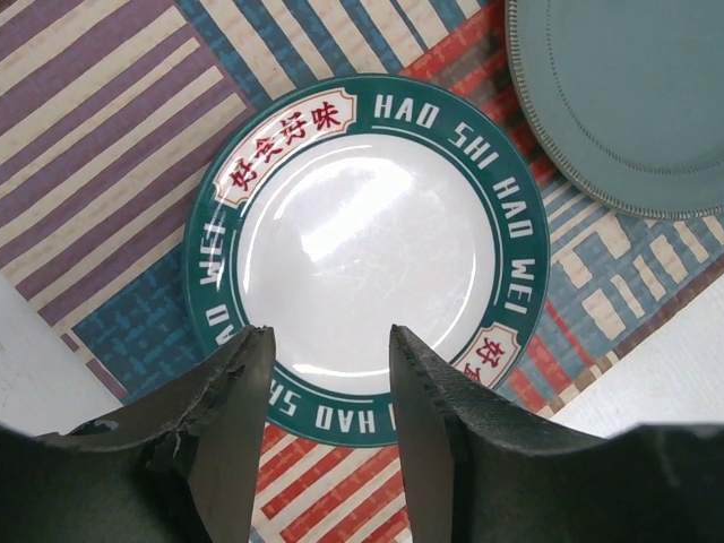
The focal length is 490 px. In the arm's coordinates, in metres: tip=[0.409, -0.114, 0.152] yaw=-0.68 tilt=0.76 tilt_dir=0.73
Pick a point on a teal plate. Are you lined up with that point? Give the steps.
Teal plate: at (661, 87)
Spot straight below the gripper: (298, 281)
Gap right in the image ≈ 0.216 m
Gap up in the image ≈ 0.112 m
Image right, in the arm's axes = (cos(yaw), sin(yaw)) = (cos(-0.68), sin(-0.68)) = (0.778, -0.629)
Image up, in the arm's axes = (-sin(yaw), cos(yaw)) = (0.629, 0.778)
Move = gap right * image right + gap up * image up = 0.216 * (0.778, -0.629) + 0.112 * (0.629, 0.778) = (0.238, -0.049) m
New position = tip + move = (0.409, -0.114) + (0.238, -0.049) = (0.647, -0.163) m
Distance to move = sqrt(0.238^2 + (-0.049)^2) = 0.243 m
Lined up (within 0.02 m)? 0.243 >= 0.02, so no
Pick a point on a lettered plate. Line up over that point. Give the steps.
Lettered plate: at (368, 223)
Spot straight below the gripper: (298, 281)
Gap right in the image ≈ 0.039 m
Gap up in the image ≈ 0.031 m
Image right, in the arm's axes = (cos(yaw), sin(yaw)) = (cos(-0.68), sin(-0.68)) = (0.778, -0.629)
Image up, in the arm's axes = (-sin(yaw), cos(yaw)) = (0.629, 0.778)
Move = gap right * image right + gap up * image up = 0.039 * (0.778, -0.629) + 0.031 * (0.629, 0.778) = (0.050, 0.000) m
New position = tip + move = (0.409, -0.114) + (0.050, 0.000) = (0.459, -0.114) m
Distance to move = sqrt(0.050^2 + 0.000^2) = 0.050 m
Already lined up (within 0.02 m)? 0.050 >= 0.02, so no
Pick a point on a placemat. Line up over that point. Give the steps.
Placemat: at (61, 121)
Spot straight below the gripper: (298, 281)
Gap right in the image ≈ -0.122 m
Gap up in the image ≈ 0.085 m
Image right, in the arm's axes = (cos(yaw), sin(yaw)) = (cos(-0.68), sin(-0.68)) = (0.778, -0.629)
Image up, in the arm's axes = (-sin(yaw), cos(yaw)) = (0.629, 0.778)
Move = gap right * image right + gap up * image up = -0.122 * (0.778, -0.629) + 0.085 * (0.629, 0.778) = (-0.041, 0.143) m
New position = tip + move = (0.409, -0.114) + (-0.041, 0.143) = (0.368, 0.029) m
Distance to move = sqrt((-0.041)^2 + 0.143^2) = 0.149 m
Already lined up (within 0.02 m)? 0.149 >= 0.02, so no
